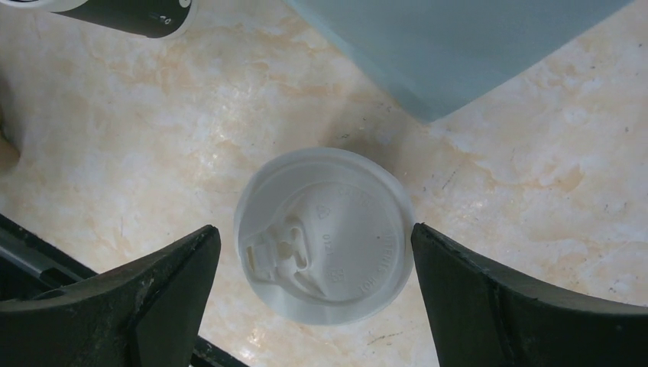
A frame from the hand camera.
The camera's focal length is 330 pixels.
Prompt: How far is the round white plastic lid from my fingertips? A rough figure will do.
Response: 9 mm

